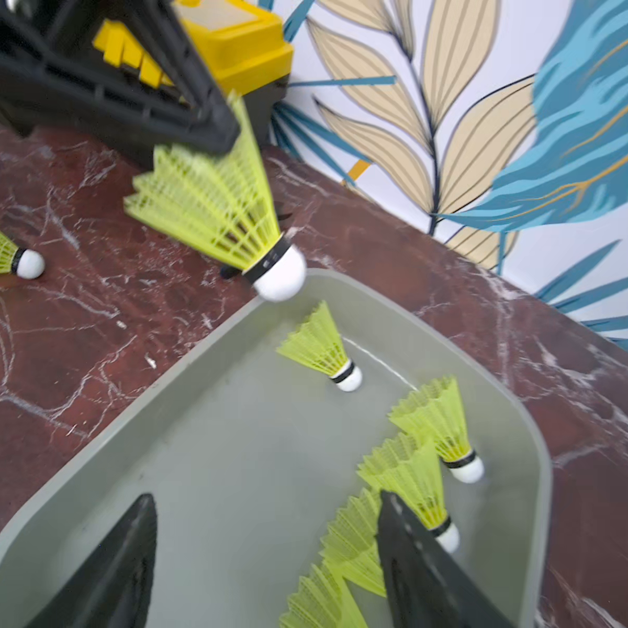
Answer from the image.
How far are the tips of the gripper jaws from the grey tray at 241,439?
20.8 cm
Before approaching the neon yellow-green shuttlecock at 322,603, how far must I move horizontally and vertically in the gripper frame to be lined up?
right 3.6 cm; down 17.7 cm
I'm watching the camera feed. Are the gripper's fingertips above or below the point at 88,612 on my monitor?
above
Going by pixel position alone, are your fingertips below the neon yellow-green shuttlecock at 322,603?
no
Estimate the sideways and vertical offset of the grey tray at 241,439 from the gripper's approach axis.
left 2.3 cm; down 13.4 cm
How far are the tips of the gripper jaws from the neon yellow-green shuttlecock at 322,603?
19.2 cm
